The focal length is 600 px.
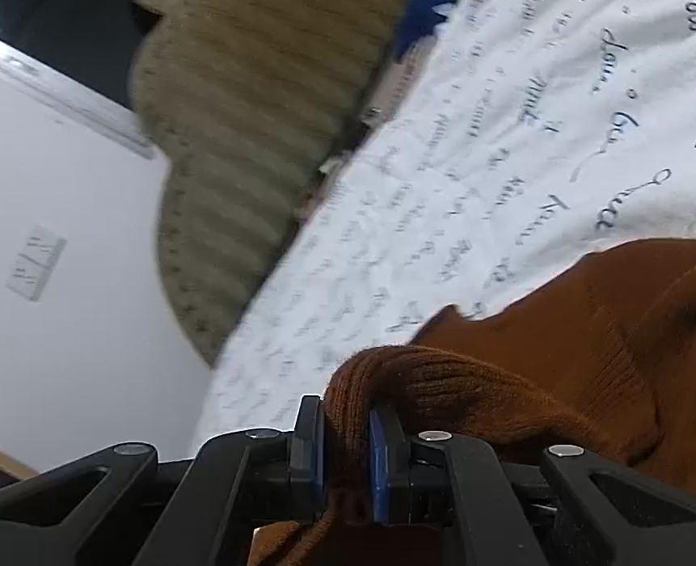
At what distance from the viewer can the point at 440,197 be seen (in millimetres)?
503

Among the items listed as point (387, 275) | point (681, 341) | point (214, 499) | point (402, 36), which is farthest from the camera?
point (402, 36)

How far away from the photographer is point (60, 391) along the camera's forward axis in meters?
1.359

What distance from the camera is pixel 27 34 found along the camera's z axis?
136.2 centimetres

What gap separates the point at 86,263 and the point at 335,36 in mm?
859

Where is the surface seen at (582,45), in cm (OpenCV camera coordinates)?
(15.7, -15.8, 35.6)

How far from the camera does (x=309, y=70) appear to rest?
1.453 m

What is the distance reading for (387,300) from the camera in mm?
501

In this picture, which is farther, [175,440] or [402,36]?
[175,440]

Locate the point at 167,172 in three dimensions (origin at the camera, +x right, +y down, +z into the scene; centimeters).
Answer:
(-43.9, -26.8, 139.8)

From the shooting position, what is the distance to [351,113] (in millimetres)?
1483

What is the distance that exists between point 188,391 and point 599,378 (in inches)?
52.90

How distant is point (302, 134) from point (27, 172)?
714 mm

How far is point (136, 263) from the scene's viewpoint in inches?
55.46

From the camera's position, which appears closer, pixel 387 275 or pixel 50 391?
pixel 387 275

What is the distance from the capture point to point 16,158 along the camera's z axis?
1.334 metres

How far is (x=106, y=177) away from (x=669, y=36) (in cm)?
137.5

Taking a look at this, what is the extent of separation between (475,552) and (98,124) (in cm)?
153.9

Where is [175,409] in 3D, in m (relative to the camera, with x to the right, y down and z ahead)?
(-0.430, 0.318, 1.434)

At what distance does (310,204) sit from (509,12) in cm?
91.0

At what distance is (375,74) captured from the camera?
4.901 feet

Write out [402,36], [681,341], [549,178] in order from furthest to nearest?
[402,36] → [549,178] → [681,341]

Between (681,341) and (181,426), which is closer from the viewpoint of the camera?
(681,341)
